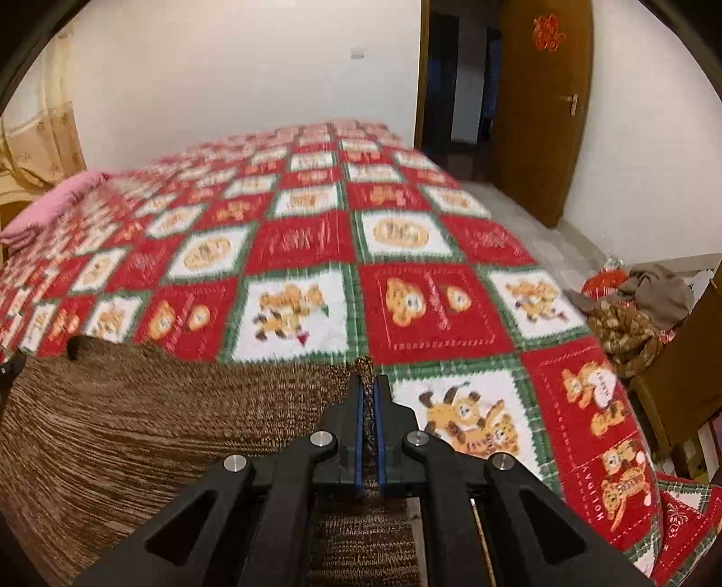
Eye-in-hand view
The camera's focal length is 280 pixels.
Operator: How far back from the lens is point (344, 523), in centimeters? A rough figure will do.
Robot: 9 centimeters, roughly.
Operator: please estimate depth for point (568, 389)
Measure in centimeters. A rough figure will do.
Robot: Its depth is about 14 centimeters.
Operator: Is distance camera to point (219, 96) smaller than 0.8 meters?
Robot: nope
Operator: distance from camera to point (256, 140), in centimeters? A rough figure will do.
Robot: I'd estimate 71 centimeters.
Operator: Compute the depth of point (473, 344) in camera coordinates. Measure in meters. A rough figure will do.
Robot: It's about 0.17 meters away.
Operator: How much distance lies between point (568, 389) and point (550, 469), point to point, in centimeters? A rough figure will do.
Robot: Around 6 centimeters.
